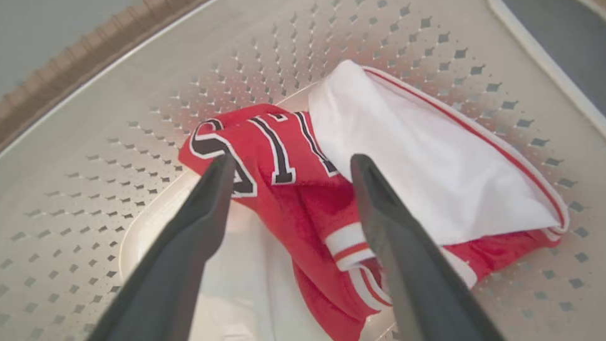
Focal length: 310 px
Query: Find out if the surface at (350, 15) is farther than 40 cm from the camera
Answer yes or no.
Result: no
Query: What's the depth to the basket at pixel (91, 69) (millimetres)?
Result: 119
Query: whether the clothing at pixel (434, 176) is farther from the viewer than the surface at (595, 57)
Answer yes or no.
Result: no
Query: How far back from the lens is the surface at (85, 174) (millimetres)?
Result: 168
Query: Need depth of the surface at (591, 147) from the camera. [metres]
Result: 0.132
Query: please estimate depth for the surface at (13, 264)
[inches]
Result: 6.0
